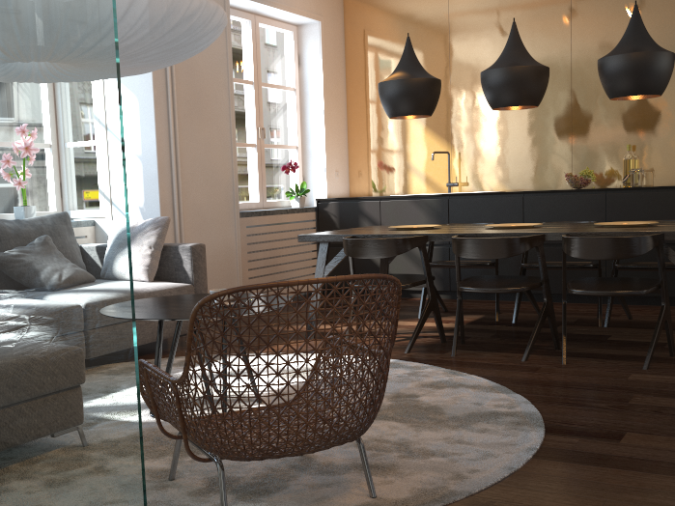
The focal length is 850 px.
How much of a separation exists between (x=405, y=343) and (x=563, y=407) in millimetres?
1725

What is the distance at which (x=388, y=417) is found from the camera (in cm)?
354

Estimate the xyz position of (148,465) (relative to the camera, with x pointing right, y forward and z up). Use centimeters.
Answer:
(-67, 296, -75)

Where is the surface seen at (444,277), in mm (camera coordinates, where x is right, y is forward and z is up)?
(903, 7265, -210)

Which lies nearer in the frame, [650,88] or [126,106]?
[650,88]

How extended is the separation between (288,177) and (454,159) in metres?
47.9

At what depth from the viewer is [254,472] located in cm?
286

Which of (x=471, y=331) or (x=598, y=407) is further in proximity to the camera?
(x=471, y=331)

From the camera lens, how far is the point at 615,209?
21.6 feet

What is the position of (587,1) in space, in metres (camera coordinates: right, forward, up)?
(2.05, 7.23, 2.06)

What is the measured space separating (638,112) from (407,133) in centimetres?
204

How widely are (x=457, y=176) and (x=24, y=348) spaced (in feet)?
21.3

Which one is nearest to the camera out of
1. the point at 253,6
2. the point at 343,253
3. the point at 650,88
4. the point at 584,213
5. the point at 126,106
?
the point at 650,88

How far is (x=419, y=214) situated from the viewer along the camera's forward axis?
7331 millimetres

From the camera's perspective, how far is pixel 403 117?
5.83 meters

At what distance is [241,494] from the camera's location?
2653 millimetres

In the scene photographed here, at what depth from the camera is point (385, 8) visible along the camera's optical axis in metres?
8.09

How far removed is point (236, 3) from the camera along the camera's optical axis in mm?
6973

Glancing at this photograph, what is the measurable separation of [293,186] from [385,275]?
25.9 metres

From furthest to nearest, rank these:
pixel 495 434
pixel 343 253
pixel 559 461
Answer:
pixel 343 253, pixel 495 434, pixel 559 461

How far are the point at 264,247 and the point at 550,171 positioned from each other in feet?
8.39

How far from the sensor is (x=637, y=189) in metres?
6.50

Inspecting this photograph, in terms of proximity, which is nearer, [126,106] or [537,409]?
[537,409]
